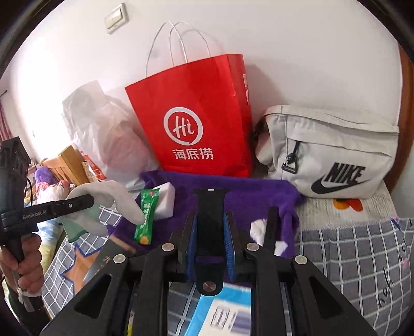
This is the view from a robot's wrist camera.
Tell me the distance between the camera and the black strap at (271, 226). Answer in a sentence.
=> In this image, the depth of the black strap at (271, 226) is roughly 0.255 m.
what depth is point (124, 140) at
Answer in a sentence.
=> From the lens, point (124, 140) is about 0.355 m away.
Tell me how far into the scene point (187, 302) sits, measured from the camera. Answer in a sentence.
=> Point (187, 302) lies at roughly 0.193 m from the camera.
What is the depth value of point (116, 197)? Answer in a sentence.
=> The camera sees point (116, 197) at a depth of 0.186 m.
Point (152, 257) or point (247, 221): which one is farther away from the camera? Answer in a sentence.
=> Comparing point (152, 257) with point (247, 221), the object at greater depth is point (247, 221).
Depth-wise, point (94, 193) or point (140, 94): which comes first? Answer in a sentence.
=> In this photo, of point (94, 193) and point (140, 94), the one closer to the camera is point (94, 193).
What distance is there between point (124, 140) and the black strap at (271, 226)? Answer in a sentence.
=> Taking depth into account, point (124, 140) and the black strap at (271, 226) are 0.381 m apart.
